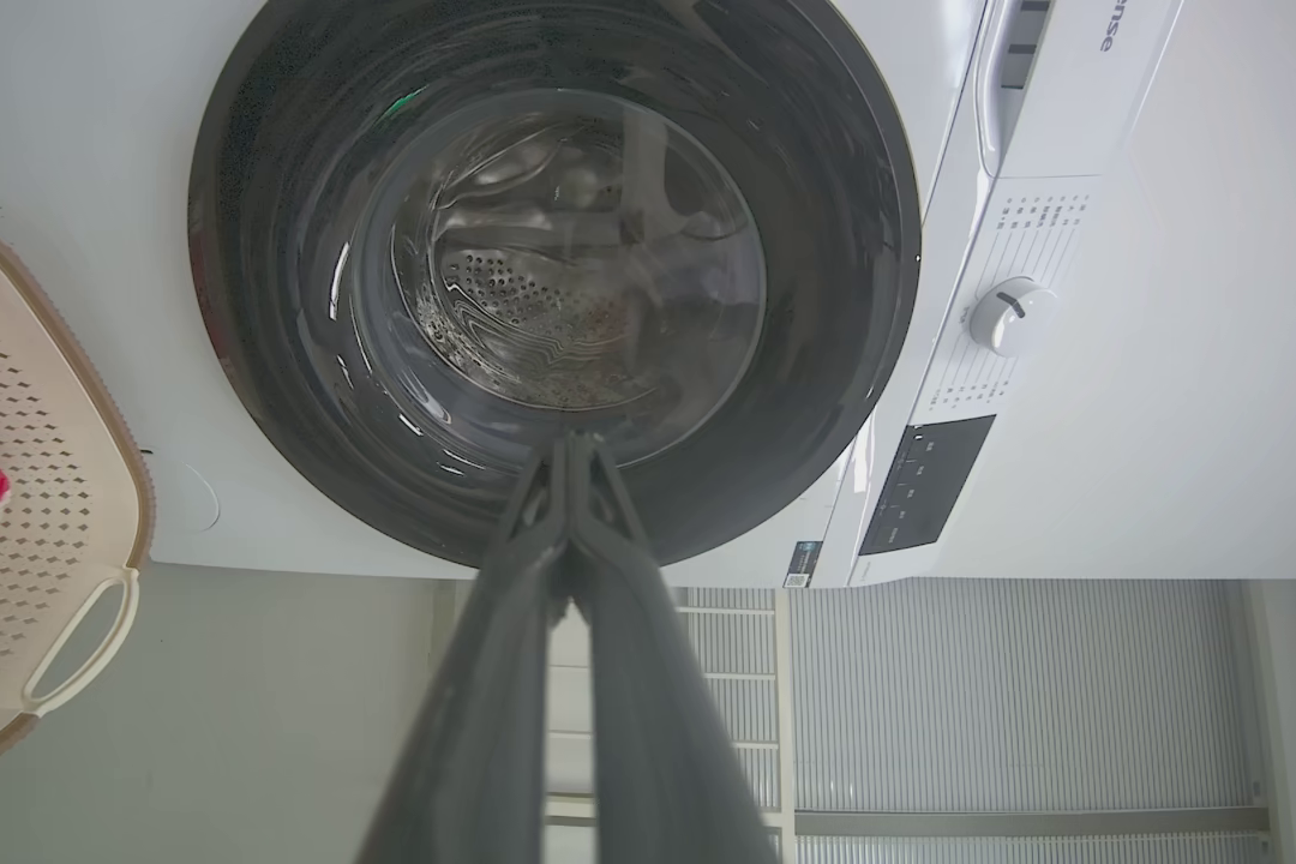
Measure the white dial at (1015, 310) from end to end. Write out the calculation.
Actual size ≈ 5.8 cm
Endpoints: (992, 351), (1033, 280)
Size in pixels = sqrt((1033 - 992)^2 + (351 - 280)^2) = 82 px
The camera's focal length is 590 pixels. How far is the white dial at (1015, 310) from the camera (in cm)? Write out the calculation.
Distance from the camera = focal length * actual size / size in pixels = 590 * 5.8 / 82 = 41.7 cm
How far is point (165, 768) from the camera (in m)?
0.693
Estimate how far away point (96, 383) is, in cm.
42.1
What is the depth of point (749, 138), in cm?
36.0
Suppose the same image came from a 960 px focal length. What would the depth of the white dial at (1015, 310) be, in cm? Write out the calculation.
Distance from the camera = focal length * actual size / size in pixels = 960 * 5.8 / 82 = 67.9 cm
